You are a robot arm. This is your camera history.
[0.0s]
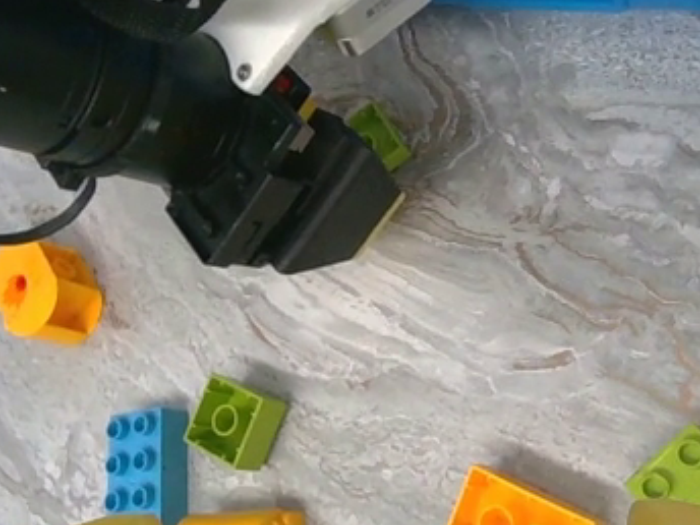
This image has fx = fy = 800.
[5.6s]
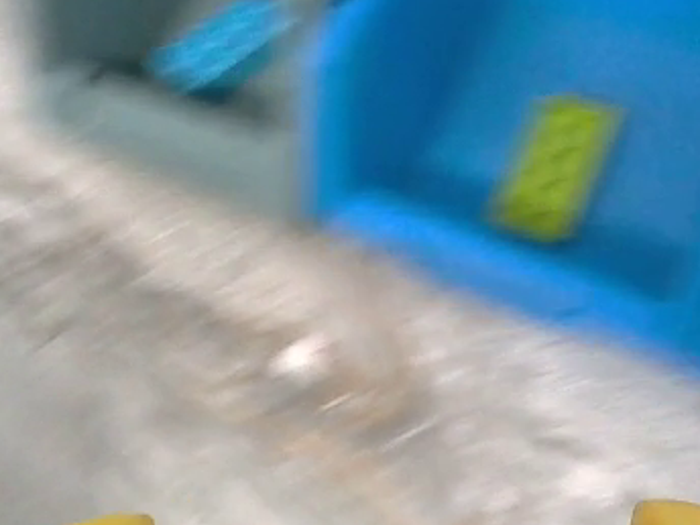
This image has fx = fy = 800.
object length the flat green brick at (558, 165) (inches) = 2.7
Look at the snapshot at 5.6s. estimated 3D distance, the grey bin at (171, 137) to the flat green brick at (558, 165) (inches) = 6.6
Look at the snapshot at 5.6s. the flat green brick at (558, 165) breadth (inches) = 1.4
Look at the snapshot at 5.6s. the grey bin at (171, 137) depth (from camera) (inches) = 13.4
